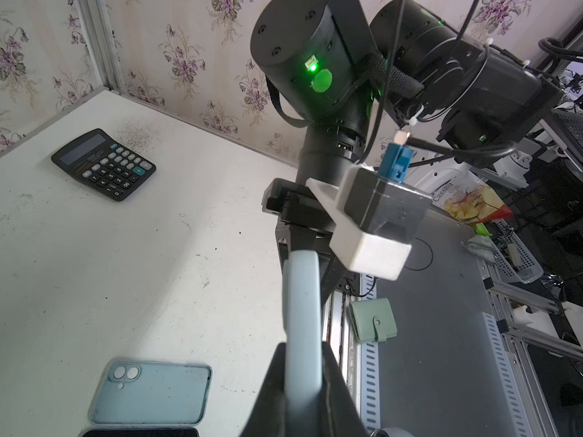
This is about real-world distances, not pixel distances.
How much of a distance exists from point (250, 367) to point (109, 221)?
0.38 metres

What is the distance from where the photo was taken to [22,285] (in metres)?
0.42

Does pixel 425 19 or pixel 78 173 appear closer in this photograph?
pixel 425 19

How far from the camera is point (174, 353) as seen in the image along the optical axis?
1.390 feet

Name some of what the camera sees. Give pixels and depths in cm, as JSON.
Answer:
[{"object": "calculator", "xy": [104, 163], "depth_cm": 55.6}, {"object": "pale blue phone case", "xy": [302, 302], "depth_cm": 8.0}, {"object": "empty blue case", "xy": [153, 393], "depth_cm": 38.8}]

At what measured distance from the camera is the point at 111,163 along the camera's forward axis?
0.56 m

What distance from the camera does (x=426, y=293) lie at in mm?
634

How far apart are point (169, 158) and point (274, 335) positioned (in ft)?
1.57

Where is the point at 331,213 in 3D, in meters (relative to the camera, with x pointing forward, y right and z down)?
(0.143, 0.024, -0.003)

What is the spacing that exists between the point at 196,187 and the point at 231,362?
1.229ft

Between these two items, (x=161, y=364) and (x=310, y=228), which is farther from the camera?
(x=161, y=364)

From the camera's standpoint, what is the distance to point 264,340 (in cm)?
47.1

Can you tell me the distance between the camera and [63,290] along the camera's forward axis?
0.43 m

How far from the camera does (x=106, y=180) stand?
0.54 m

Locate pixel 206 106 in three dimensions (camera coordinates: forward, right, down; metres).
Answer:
(0.777, -0.260, -0.327)

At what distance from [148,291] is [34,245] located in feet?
0.68

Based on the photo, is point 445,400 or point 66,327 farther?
point 445,400

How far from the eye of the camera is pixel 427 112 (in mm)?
201
